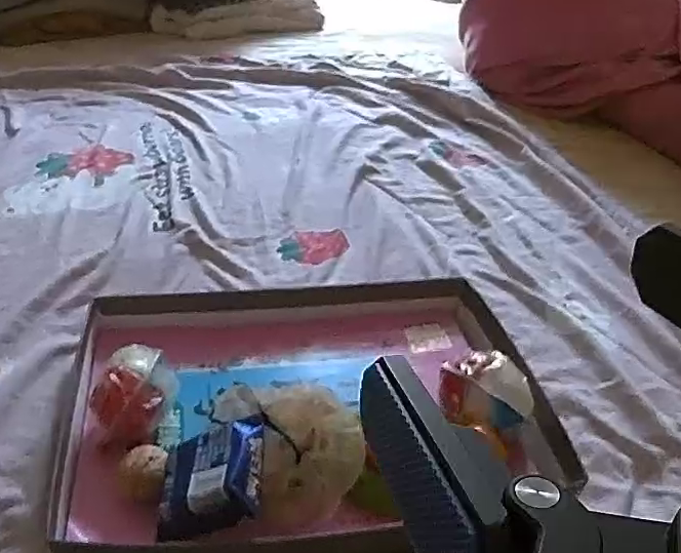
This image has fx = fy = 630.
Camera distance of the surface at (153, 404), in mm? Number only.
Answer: 365
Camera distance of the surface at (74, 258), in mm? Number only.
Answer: 535
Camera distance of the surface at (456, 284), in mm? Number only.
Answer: 525
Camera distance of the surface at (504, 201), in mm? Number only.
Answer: 695
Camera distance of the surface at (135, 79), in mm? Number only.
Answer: 920
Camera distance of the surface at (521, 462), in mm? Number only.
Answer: 392
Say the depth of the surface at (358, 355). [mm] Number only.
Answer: 478
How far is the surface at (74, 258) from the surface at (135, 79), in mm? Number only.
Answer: 490
